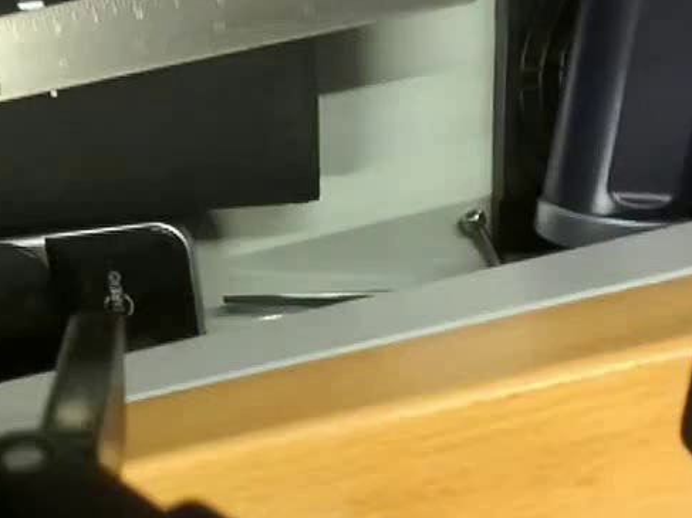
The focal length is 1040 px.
**Question:** Quick one: pixel [320, 176] nearer the lens than the ruler at [230, 6]?
**Answer:** no

**Question:** Range to pixel [77, 351] in inches?
**Answer:** 5.4 inches

**Question:** Estimate how far from the lens pixel [76, 395] is. (in inches)
**Answer:** 5.0 inches

**Question:** What's the distance from my viewpoint to pixel [179, 165] in inches?
**Answer:** 15.2 inches

**Question:** What's the distance to pixel [303, 159] from the camera position in inches?
**Answer:** 15.3 inches

**Question:** What's the as-the-crow-flies distance from pixel [238, 58] to the ruler at [230, 6] in inches?
**Answer:** 0.9 inches

**Question:** What's the camera's distance to pixel [238, 58] in inches?
**Answer:** 14.6 inches

